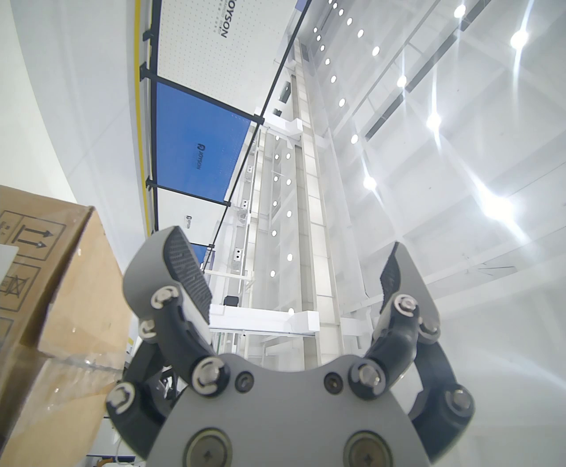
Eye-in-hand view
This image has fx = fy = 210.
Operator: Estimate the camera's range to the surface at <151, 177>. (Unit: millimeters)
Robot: 2854
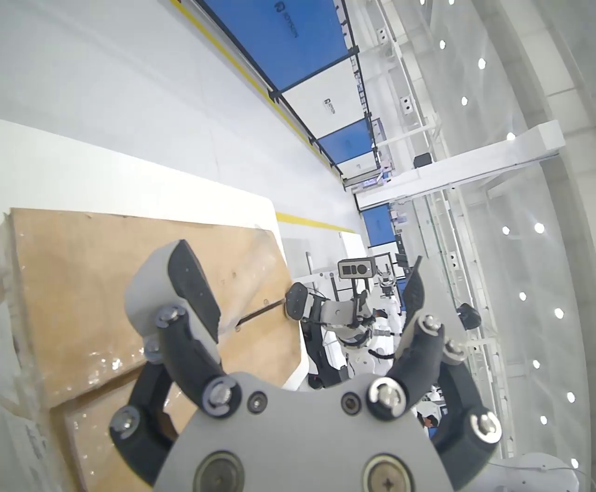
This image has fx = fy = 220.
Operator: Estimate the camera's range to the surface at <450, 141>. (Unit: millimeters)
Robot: 5327
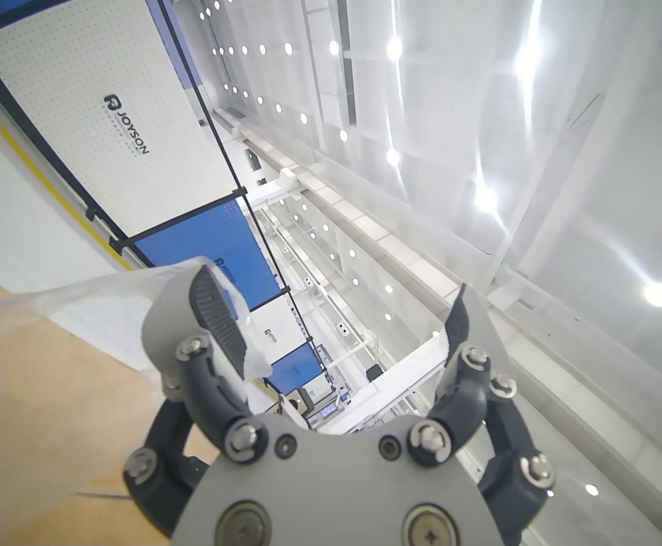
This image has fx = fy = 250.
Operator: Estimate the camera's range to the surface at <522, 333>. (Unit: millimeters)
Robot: 4807
